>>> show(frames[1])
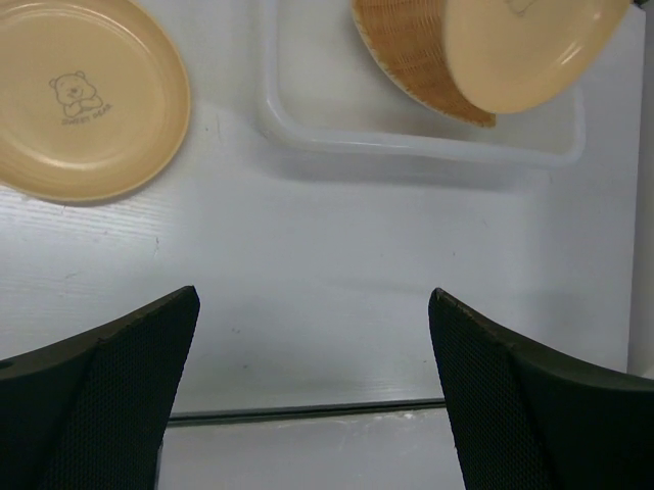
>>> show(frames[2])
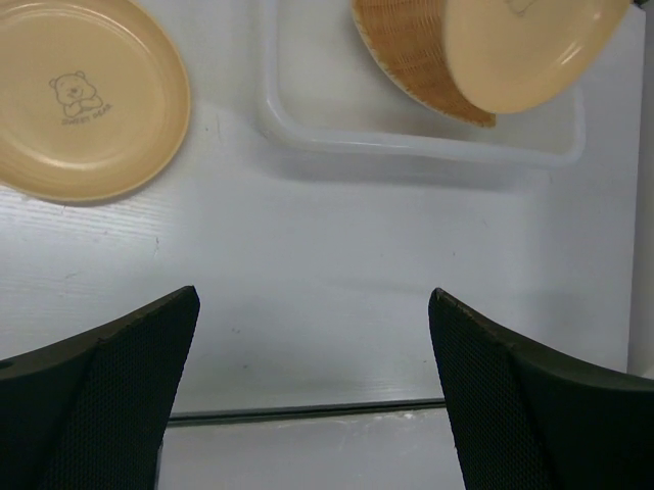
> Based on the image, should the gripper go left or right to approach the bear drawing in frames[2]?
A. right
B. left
B.
